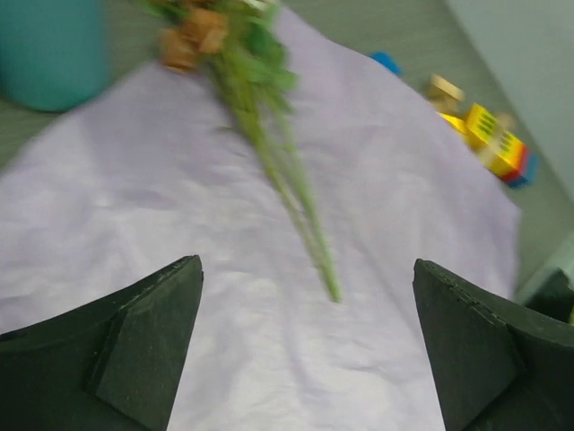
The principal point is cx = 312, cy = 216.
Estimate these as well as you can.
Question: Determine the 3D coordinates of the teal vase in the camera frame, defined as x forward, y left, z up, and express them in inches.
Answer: (11.3, 8.0, 5.3)

